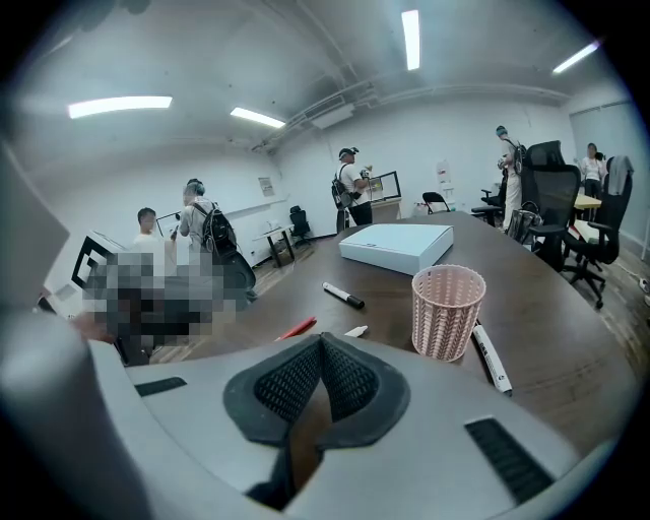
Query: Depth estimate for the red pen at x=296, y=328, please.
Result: 283 mm
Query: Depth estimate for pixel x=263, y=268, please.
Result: 3586 mm
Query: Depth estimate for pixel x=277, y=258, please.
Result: 3448 mm
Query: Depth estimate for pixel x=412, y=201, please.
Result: 3070 mm
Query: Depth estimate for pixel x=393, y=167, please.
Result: 2979 mm
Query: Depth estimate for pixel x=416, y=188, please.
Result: 2917 mm
